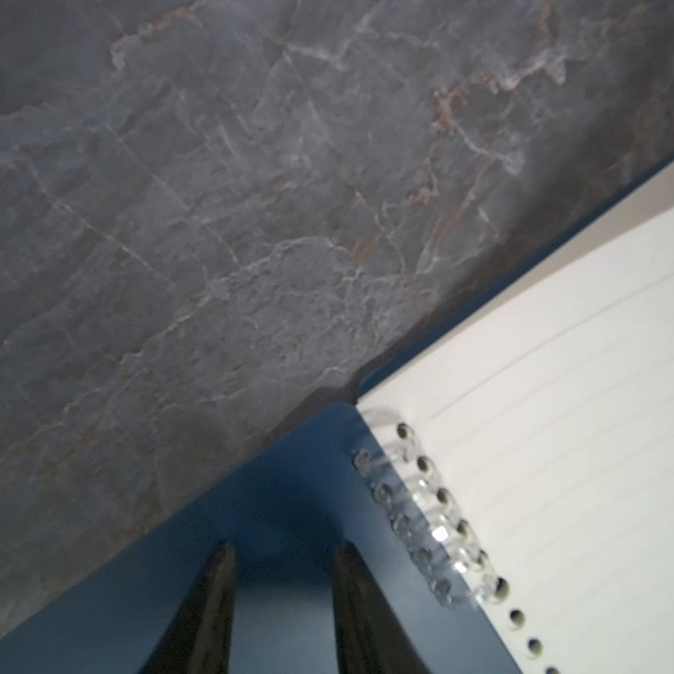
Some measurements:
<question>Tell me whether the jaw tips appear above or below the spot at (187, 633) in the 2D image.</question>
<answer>In the 2D image, the jaw tips are above the spot at (187, 633).</answer>
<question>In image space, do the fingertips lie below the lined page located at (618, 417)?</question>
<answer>Yes.</answer>
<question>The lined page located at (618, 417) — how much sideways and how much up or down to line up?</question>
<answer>The sideways and vertical offset from the gripper's axis to the lined page located at (618, 417) is 9.2cm to the right and 2.3cm up.</answer>
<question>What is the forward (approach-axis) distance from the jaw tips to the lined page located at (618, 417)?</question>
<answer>Counting only the direction the gripper points, the lined page located at (618, 417) is ahead of the jaw tips by 2.2cm.</answer>
